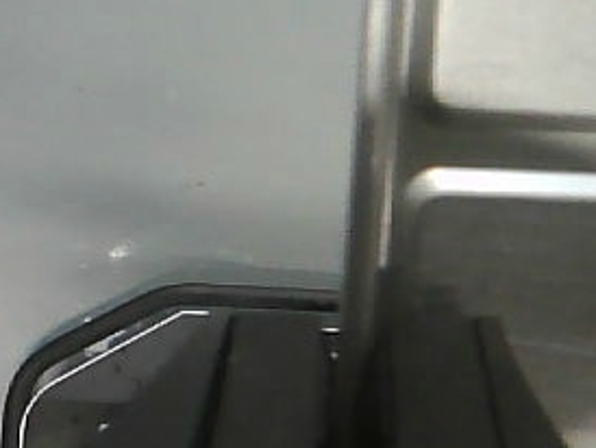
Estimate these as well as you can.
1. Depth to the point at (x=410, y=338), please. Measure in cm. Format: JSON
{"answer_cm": 10.4}
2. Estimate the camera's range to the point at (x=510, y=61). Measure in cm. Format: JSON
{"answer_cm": 14.0}
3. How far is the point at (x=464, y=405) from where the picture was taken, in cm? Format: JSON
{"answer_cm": 9.4}
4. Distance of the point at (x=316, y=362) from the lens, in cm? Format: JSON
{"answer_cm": 10.5}
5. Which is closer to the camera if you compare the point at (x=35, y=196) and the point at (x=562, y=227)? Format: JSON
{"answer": "point at (x=562, y=227)"}
